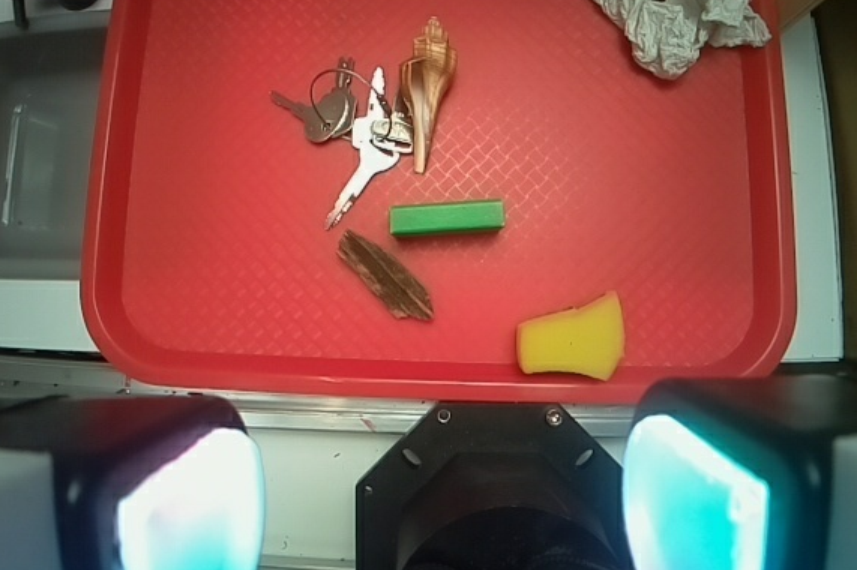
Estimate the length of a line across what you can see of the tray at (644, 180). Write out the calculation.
Physical size ≈ 41.9 cm
Edges: (95, 141), (788, 156)
Size in the image = √((788 − 95)² + (156 − 141)²) = 693 px
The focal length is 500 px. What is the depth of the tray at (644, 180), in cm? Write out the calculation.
Distance = focal length × physical size / size in the image = 500 × 41.9 / 693 = 30.2 cm
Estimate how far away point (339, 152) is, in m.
0.302
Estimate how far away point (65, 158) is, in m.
0.331
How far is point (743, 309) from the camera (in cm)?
28.6
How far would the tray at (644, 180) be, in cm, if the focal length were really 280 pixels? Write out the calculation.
Distance = focal length × physical size / size in the image = 280 × 41.9 / 693 = 16.9 cm
